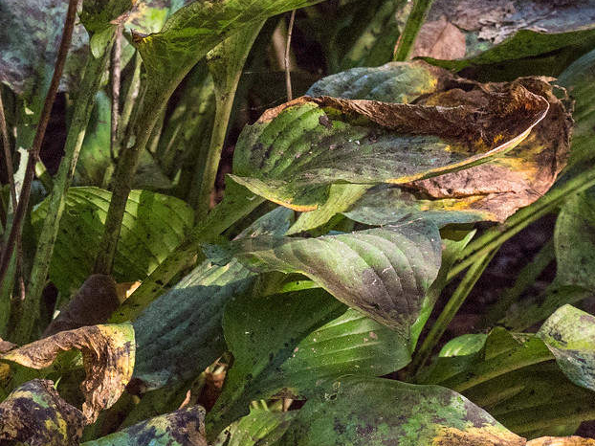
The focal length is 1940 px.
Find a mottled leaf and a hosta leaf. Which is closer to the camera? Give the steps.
Mottled leaf: at (543, 7), depth ≈ 95.2 cm
Hosta leaf: at (410, 146), depth ≈ 80.3 cm
Comparison: 80.3 < 95.2
Answer: hosta leaf
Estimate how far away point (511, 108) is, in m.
0.782
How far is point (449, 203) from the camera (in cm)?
80.7
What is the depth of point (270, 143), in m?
0.852
